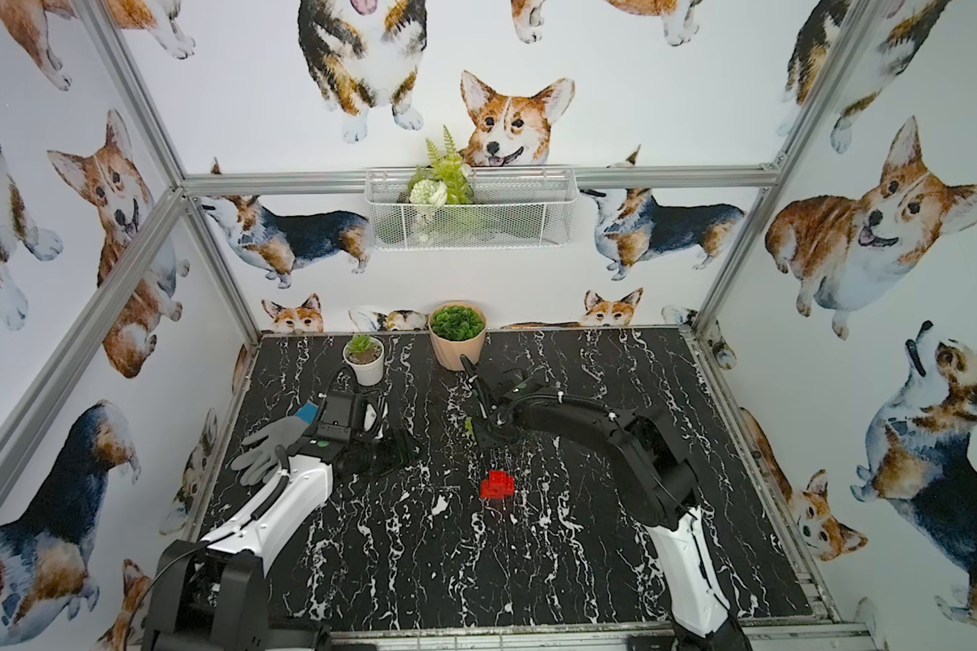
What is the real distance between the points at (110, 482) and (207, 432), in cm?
31.6
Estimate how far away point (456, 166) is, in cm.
83.6
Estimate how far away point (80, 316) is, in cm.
68.8
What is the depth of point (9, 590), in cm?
57.0
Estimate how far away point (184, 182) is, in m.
0.93
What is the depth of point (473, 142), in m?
0.92
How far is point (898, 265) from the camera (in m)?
0.73
